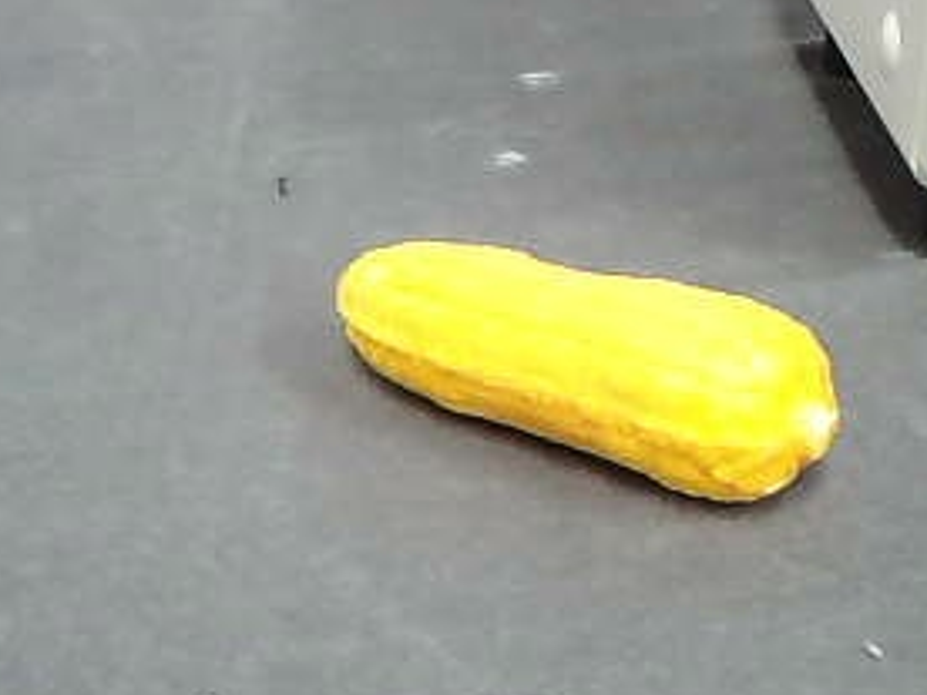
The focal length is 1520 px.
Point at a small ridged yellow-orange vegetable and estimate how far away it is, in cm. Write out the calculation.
Location: (696, 387)
Endpoints: (561, 440), (615, 278)
Apparent size = √((615 − 561)² + (440 − 278)²) = 171 px
Physical size ≈ 4.0 cm
Distance = focal length × physical size ÷ apparent size = 1520 × 4.0 ÷ 171 = 35.6 cm
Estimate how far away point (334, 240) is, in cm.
47.0
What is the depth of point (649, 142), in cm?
52.4
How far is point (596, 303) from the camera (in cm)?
34.9
